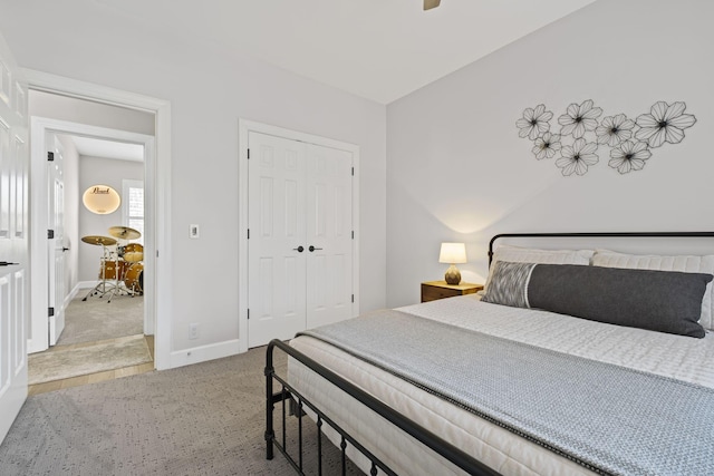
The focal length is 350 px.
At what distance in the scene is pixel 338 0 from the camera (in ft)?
8.11

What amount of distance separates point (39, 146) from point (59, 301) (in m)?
1.57

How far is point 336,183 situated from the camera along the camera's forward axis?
12.8 ft

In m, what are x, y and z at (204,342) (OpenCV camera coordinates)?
(-1.31, 0.90, 2.98)

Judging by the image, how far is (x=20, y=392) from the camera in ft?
6.86

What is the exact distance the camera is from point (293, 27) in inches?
110

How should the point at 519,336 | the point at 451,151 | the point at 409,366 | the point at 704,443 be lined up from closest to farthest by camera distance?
1. the point at 704,443
2. the point at 409,366
3. the point at 519,336
4. the point at 451,151

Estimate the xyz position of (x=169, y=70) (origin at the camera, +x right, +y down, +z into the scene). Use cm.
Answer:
(-152, -135, 281)

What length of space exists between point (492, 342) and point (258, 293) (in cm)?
237

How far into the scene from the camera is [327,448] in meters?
1.74

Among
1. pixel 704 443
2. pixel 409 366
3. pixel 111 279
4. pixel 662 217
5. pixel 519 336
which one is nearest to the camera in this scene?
pixel 704 443

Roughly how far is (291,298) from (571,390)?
2.83 m

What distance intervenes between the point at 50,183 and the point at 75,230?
11.7 ft

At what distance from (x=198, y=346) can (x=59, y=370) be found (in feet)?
3.36

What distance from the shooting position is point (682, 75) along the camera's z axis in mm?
2174

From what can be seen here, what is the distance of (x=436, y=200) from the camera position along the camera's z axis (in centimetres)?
373

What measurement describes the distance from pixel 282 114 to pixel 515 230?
246 cm

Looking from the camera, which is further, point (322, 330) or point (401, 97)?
point (401, 97)

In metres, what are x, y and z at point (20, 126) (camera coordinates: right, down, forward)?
(-2.03, -0.67, 2.10)

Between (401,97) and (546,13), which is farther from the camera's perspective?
(401,97)

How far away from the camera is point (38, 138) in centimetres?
307

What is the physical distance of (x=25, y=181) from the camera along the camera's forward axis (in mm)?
2180

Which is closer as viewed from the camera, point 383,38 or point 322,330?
point 322,330
